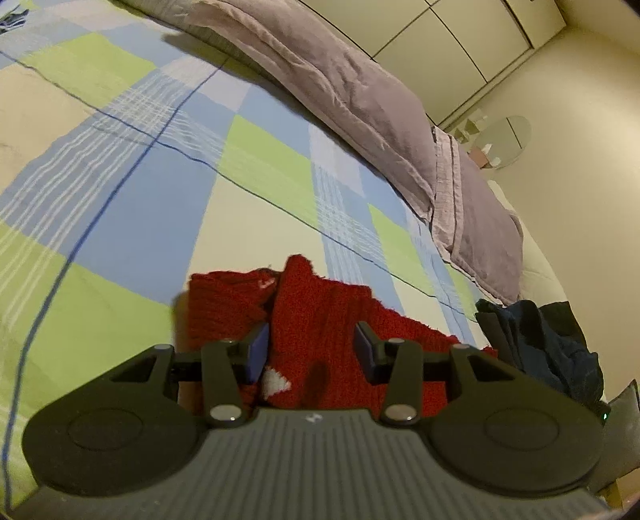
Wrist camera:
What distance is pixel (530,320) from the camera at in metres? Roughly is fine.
0.71 m, roughly.
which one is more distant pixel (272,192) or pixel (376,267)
I think pixel (376,267).
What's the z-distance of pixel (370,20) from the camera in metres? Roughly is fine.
Its depth is about 1.42 m.
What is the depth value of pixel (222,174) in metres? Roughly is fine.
The depth is 0.29 m.
